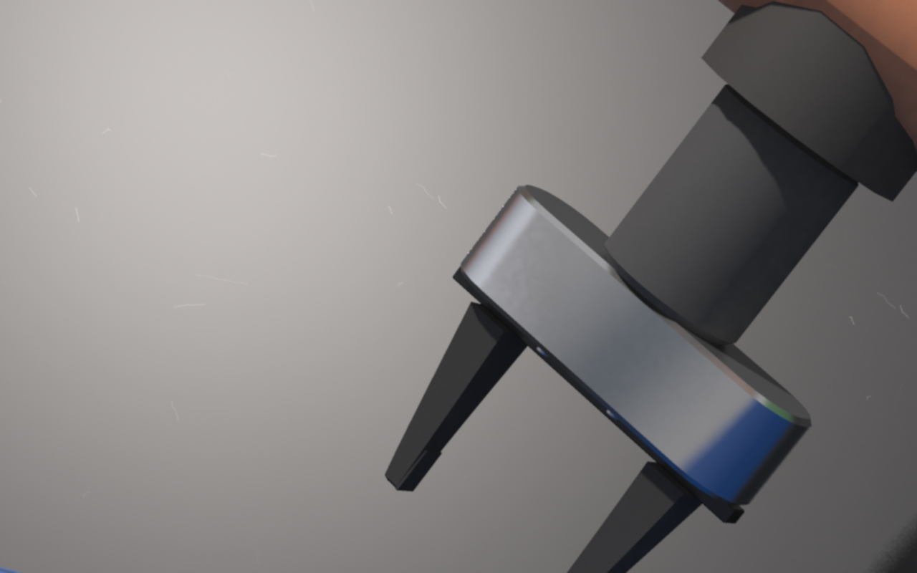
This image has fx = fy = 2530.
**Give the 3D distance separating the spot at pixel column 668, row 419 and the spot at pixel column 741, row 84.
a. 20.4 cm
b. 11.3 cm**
b

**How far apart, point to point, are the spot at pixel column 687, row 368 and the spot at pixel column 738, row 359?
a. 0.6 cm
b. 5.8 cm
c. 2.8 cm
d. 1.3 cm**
c

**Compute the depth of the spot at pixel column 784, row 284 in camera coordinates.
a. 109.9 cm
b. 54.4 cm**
a

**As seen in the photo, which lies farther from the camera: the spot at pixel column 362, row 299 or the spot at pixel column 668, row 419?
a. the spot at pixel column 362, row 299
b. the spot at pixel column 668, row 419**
a

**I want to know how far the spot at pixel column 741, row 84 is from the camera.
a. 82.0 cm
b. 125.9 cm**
a

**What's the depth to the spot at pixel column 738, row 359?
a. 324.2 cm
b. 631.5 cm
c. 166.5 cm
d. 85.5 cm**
d

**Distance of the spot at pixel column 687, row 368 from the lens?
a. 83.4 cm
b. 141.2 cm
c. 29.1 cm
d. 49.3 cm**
a

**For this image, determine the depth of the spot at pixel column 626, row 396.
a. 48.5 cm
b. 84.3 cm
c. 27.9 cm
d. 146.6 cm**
b

